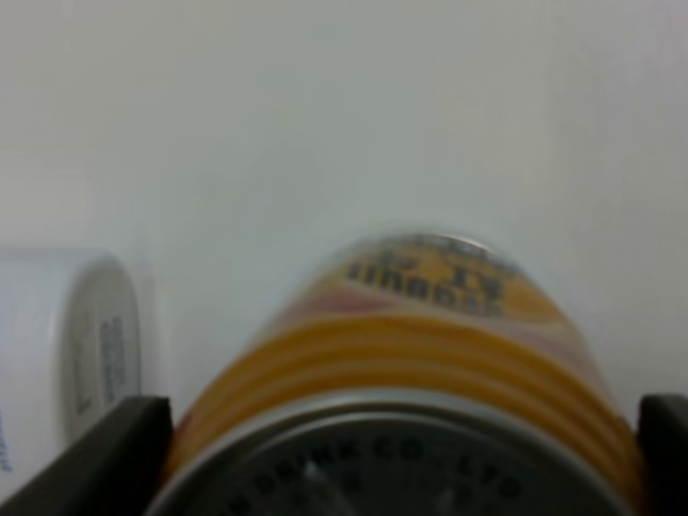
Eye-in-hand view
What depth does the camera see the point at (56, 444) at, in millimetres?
About 146 mm
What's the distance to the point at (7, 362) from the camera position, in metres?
About 0.143 m
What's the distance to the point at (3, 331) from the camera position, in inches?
About 5.6 in
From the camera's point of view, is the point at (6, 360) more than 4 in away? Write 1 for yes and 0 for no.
1
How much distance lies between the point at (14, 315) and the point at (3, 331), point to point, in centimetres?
About 0.3 cm
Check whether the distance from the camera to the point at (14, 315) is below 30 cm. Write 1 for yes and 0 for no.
1
